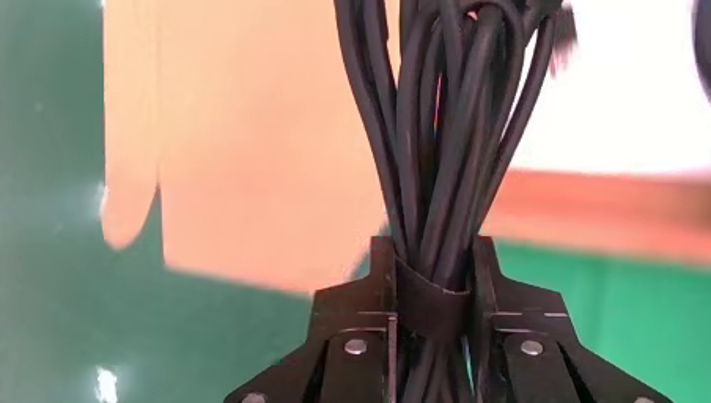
Q: Calculate the distance from the spot at (579, 3) to the spot at pixel (700, 236). Report lengths in centimetres.
A: My estimate is 10.5 centimeters.
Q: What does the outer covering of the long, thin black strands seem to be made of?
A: Rubber or plastic
Q: delta depth the spot at pixel (700, 236) vs the spot at (403, 191), in centimetres?
A: by 10.0 centimeters
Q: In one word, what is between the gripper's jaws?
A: Cables
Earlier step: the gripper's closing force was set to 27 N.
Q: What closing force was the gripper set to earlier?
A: 27 N
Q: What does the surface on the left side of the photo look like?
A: It is a shiny, dark green surface with bright reflections.
